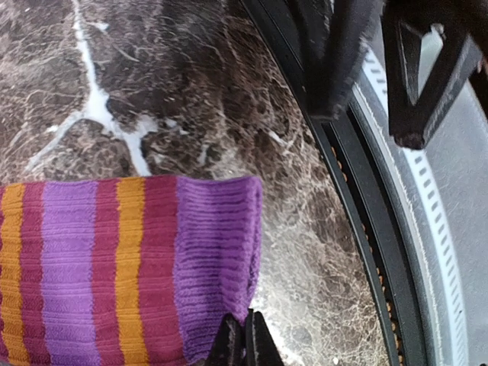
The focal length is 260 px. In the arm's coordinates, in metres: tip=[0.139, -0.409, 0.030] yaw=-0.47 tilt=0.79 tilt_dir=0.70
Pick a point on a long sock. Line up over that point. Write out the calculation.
Long sock: pixel (114, 268)
Going straight down, the gripper lands at: (230, 315)
Gap right in the picture ≈ -0.050 m
Gap up in the picture ≈ 0.021 m
Picture right, in the arm's axes = (cos(yaw), sin(yaw)) = (cos(-0.47), sin(-0.47)) = (0.892, -0.453)
Picture up, in the arm's axes = (-sin(yaw), cos(yaw)) = (0.453, 0.892)
Move = gap right × picture right + gap up × picture up = -0.050 × (0.892, -0.453) + 0.021 × (0.453, 0.892) = (-0.035, 0.041) m
Goal = tip + move = (0.139, -0.409) + (-0.035, 0.041) = (0.104, -0.368) m
Length of the move = √((-0.035)² + 0.041²) = 0.054 m
Lined up to begin with (within 0.02 m)? 0.054 ≥ 0.02, so no
